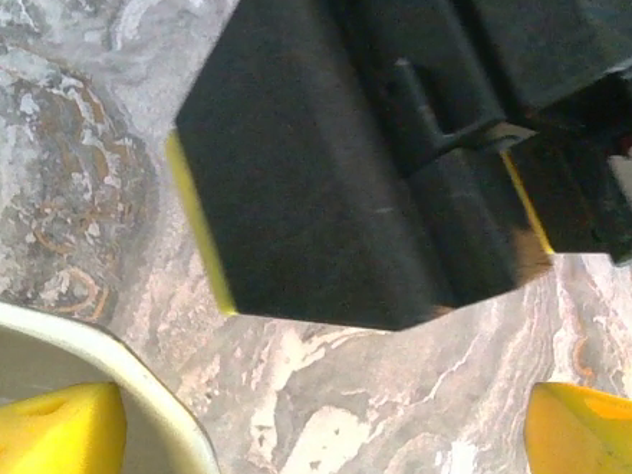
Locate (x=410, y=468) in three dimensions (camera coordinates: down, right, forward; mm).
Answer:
(82, 33, 203)

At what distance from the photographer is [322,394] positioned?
204mm

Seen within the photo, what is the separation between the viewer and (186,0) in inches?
9.67

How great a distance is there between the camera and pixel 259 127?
87 mm

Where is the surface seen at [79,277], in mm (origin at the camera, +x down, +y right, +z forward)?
(14, -81, 193)

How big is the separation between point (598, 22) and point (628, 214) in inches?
1.65

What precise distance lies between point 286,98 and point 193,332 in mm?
132

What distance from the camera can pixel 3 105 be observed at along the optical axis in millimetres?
206

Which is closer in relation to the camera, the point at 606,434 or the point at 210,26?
the point at 606,434

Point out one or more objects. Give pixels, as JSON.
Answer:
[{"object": "mug", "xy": [25, 332]}]

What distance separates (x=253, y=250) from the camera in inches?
3.61

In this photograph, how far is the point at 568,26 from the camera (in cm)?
6.8

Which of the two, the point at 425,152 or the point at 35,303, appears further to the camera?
the point at 35,303

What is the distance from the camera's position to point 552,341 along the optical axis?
23.9cm

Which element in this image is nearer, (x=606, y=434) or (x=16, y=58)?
(x=606, y=434)

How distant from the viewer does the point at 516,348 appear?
0.23 meters

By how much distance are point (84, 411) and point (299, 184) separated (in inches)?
1.75

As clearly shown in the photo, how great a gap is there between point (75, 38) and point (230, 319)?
0.13 meters
